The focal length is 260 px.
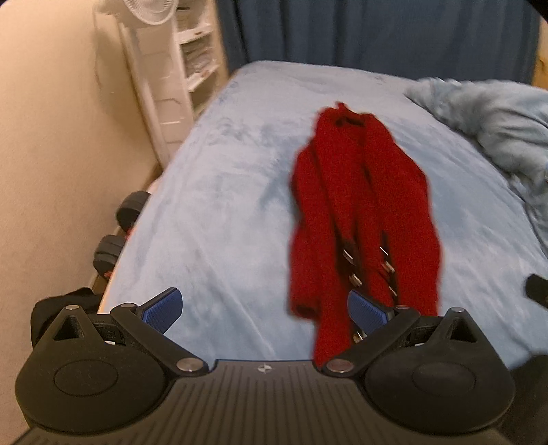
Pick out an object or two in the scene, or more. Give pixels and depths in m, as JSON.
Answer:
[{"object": "small red knitted jacket", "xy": [363, 205], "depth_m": 0.430}, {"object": "light blue bed", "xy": [223, 205], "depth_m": 0.480}]

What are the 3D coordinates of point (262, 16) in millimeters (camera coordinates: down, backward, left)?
(-1117, -990, 28)

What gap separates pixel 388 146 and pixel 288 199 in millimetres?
278

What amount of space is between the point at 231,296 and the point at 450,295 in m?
0.362

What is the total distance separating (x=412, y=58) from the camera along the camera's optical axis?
1.008 metres

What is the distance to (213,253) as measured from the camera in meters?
0.409

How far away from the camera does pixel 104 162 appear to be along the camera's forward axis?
2.728ft

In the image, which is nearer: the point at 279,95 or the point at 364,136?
the point at 364,136

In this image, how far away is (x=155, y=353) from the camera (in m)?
0.064

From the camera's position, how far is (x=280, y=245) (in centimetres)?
41.9

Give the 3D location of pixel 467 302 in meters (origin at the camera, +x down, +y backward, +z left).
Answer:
(0.125, -0.329, -0.347)

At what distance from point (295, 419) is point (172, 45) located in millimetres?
1135

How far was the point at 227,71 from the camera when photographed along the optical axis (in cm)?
129.0

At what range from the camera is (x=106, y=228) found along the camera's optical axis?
87.9 centimetres

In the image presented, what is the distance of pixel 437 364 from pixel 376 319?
51 millimetres

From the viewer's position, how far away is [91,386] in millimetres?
42

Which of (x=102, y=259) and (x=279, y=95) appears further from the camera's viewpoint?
(x=279, y=95)

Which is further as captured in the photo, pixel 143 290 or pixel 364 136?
pixel 364 136
